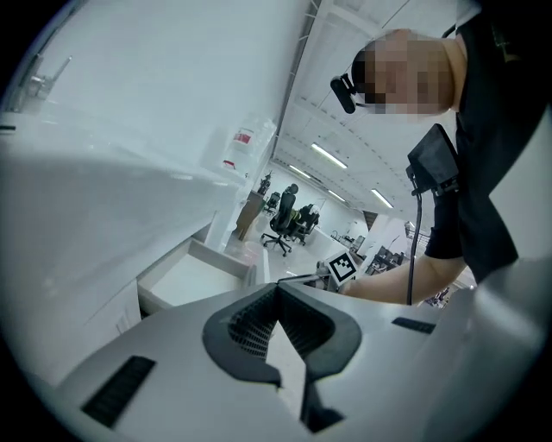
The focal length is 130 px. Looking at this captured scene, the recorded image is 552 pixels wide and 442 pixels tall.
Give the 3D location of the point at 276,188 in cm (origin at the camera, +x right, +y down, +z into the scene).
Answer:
(1.0, -147.0, 593.6)

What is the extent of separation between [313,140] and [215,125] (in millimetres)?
3555

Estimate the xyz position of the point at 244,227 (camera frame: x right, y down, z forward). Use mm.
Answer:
(-482, 110, 1948)

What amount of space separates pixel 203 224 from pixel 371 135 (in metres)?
3.286

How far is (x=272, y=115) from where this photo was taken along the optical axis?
2137 mm

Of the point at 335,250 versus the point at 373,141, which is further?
the point at 335,250

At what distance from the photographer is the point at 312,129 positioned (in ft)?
9.882

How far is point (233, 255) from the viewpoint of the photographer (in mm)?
1519

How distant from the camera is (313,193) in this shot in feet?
19.523

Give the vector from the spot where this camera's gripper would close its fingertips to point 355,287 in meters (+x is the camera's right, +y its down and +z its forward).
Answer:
(0.187, 0.111, 0.160)

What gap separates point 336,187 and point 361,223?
2278 millimetres

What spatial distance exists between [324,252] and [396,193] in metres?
3.166

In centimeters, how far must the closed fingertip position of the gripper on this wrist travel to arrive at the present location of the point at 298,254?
290.7

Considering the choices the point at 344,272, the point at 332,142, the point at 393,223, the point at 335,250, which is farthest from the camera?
the point at 393,223

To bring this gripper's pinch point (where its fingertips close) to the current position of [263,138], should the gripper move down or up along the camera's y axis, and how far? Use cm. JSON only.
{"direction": "up", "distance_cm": 65.4}

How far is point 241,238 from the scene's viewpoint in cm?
200.1

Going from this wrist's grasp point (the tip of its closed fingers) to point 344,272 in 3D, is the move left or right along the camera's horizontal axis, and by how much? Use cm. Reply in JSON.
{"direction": "right", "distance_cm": 14.8}

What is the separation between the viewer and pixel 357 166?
3.511 metres

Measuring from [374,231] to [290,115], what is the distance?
626.2cm

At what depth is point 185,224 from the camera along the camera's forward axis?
0.714ft

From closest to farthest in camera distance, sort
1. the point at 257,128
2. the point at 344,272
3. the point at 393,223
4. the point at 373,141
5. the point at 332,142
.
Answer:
the point at 344,272
the point at 257,128
the point at 373,141
the point at 332,142
the point at 393,223

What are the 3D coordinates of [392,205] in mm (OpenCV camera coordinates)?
(4256, -530, 3857)

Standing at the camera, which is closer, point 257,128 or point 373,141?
point 257,128

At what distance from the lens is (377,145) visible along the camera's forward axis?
7.198 feet

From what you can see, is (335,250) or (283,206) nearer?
(283,206)

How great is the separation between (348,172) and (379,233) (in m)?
3.584

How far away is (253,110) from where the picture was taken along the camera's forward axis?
4.104ft
